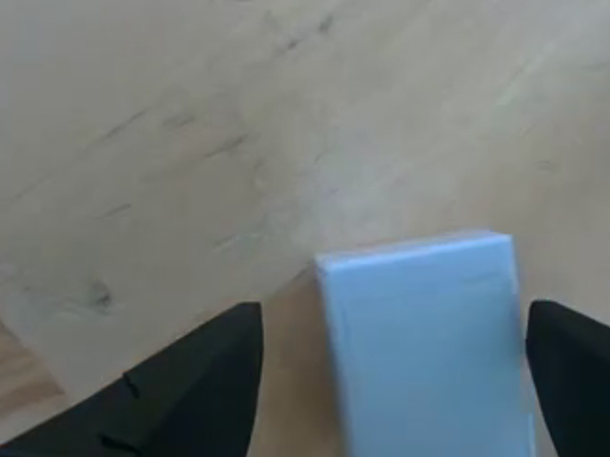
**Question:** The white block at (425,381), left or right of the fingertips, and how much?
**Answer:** From here, 0.004 m right.

